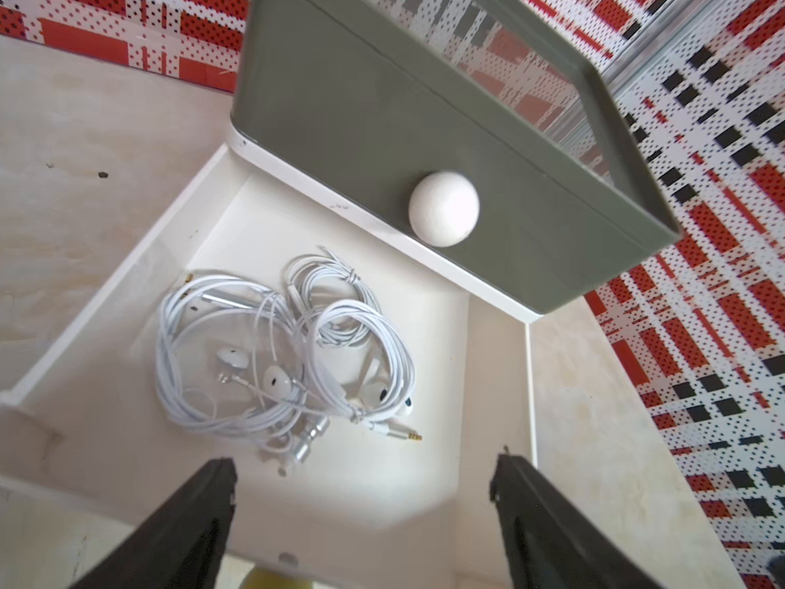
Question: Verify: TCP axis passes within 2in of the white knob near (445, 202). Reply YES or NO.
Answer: NO

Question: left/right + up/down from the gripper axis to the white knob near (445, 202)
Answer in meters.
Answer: 0.032m to the right, then 0.054m up

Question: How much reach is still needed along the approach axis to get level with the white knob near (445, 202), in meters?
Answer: 0.069m

